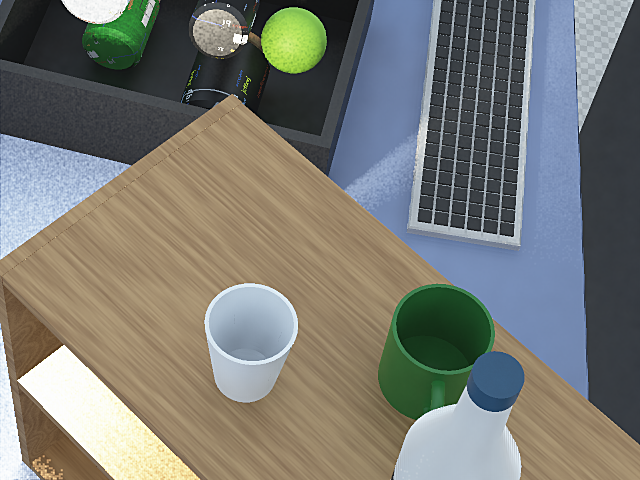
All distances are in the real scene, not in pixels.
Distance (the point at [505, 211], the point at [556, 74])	24 cm
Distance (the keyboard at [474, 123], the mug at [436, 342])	64 cm
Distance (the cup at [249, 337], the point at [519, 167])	68 cm
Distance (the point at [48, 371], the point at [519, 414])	44 cm
